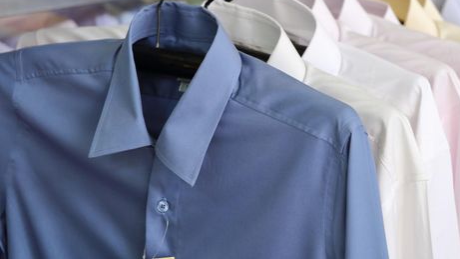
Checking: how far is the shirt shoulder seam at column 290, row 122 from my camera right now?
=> It's about 125.4 centimeters away.
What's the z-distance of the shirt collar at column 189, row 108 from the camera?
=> Around 127.2 centimeters.
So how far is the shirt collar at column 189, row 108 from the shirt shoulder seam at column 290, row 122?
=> Somewhere around 11.4 centimeters.
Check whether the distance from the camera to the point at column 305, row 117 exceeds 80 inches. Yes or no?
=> No
